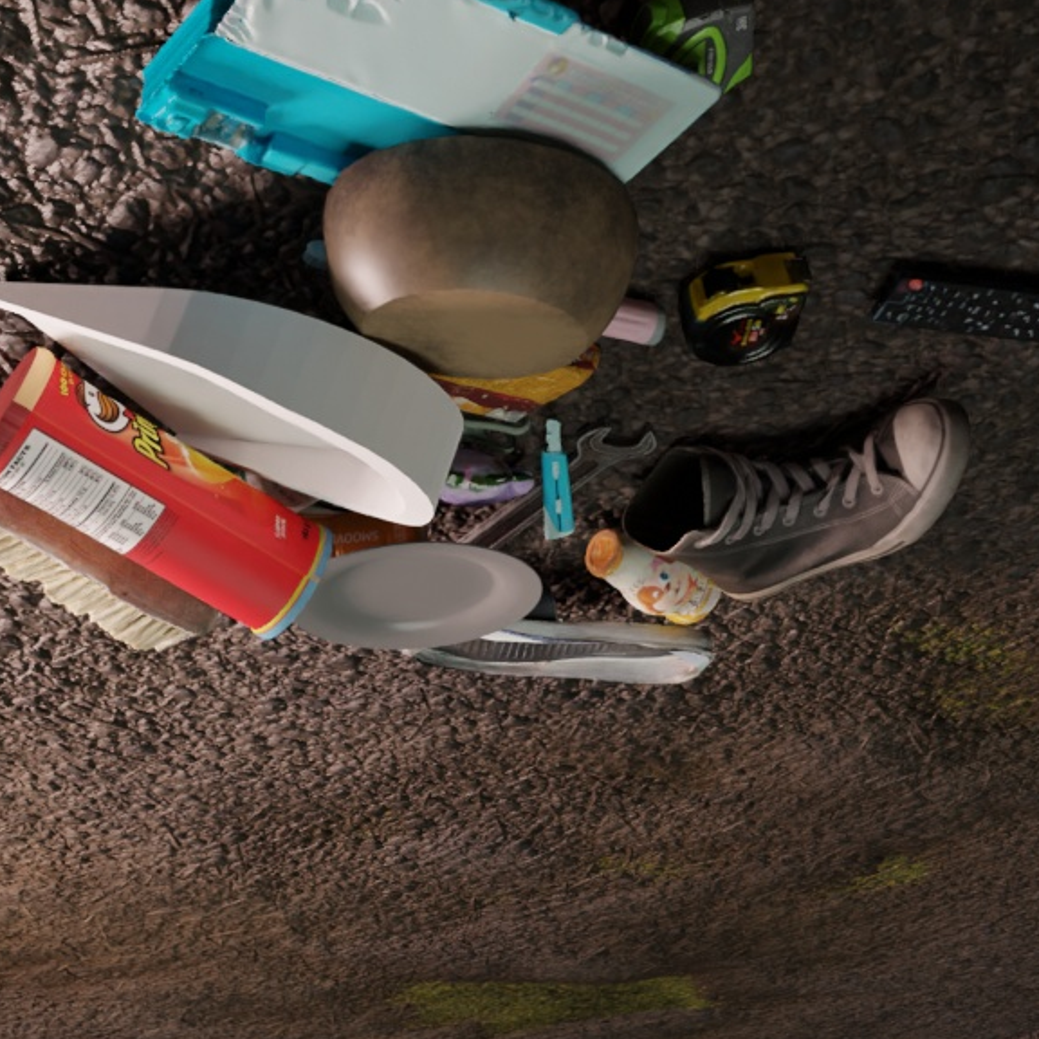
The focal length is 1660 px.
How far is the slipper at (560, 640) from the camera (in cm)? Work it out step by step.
Edges: (410, 652), (704, 670)
True size parallel to the image plane ≈ 22.8 cm
Size in the image = √((704 − 410)² + (670 − 652)²) = 295 px
Depth = focal length × true size / size in the image = 1660 × 22.8 / 295 = 128.3 cm
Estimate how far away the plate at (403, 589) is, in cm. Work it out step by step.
Edges: (310, 597), (540, 595)
True size parallel to the image plane ≈ 16.0 cm
Size in the image = √((540 − 310)² + (597 − 595)²) = 230 px
Depth = focal length × true size / size in the image = 1660 × 16.0 / 230 = 115.5 cm
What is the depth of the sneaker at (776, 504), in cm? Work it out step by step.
Edges: (624, 524), (969, 454)
True size parallel to the image plane ≈ 23.7 cm
Size in the image = √((969 − 624)² + (524 − 454)²) = 352 px
Depth = focal length × true size / size in the image = 1660 × 23.7 / 352 = 111.8 cm
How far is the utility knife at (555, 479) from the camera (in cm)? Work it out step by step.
Edges: (553, 417), (558, 539)
True size parallel to the image plane ≈ 8.4 cm
Size in the image = √((558 − 553)² + (539 − 417)²) = 122 px
Depth = focal length × true size / size in the image = 1660 × 8.4 / 122 = 114.3 cm
